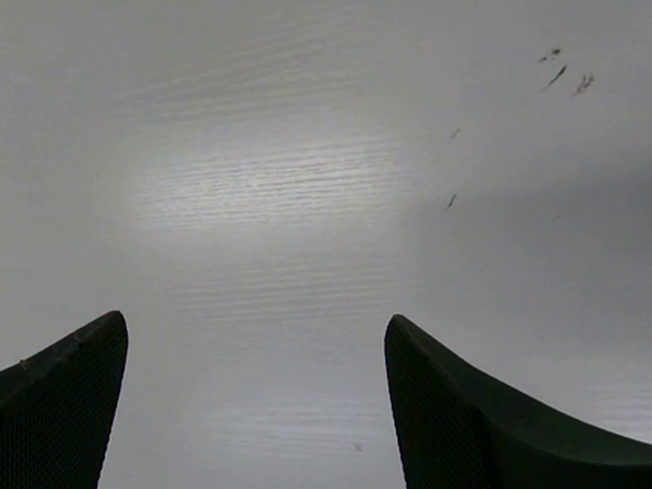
> I'd like to know how much farther pixel (6, 41) is than pixel (476, 172) from where the camera is. Answer in m. Roughly is fine.
0.07 m
> How much distance separates the camera from pixel (130, 70)? Answer in m. Roughly is fine.
0.37 m
> How far is pixel (214, 61) from where the picture was taken? Answer in m. Roughly is fine.
0.36 m
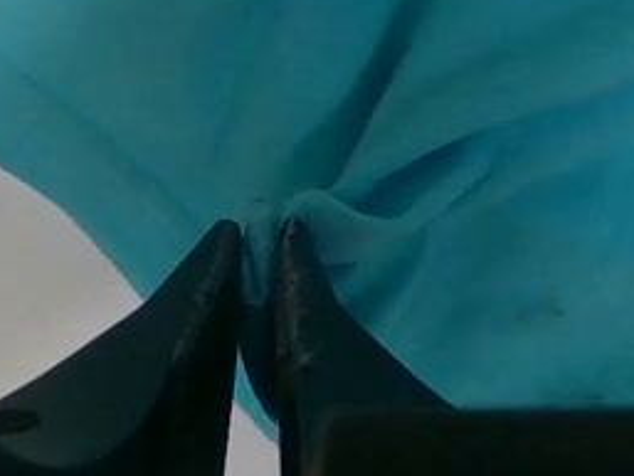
> I'd like to know how much farther pixel (405, 90) is than pixel (171, 334) from where the camera is. Answer in m. Roughly is fine.
0.07 m
> How much distance separates the camera from pixel (376, 107)? Answer in m. Roughly is fine.
0.18 m
> How far is pixel (82, 309) from where the picture was taken? Answer in m. Roughly is fine.
0.20 m
